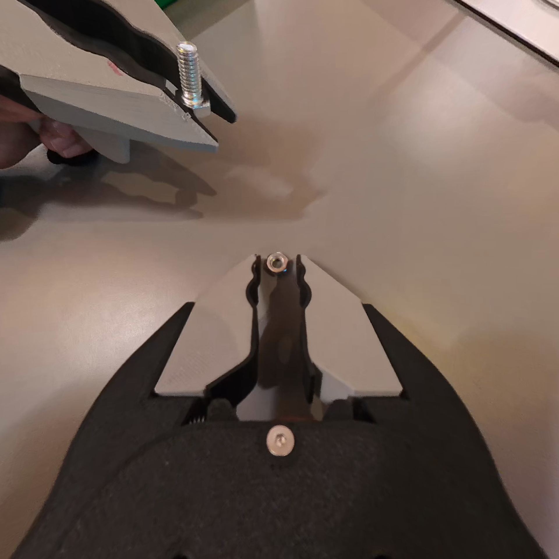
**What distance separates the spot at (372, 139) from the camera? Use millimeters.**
Estimated at 179mm.

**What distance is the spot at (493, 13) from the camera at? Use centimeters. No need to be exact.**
20cm or so.

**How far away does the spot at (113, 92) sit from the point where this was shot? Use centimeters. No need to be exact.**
About 8cm.

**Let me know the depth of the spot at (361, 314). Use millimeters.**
The depth is 89mm.

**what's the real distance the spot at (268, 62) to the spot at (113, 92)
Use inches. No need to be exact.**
~7in

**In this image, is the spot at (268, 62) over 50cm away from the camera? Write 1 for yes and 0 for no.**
0

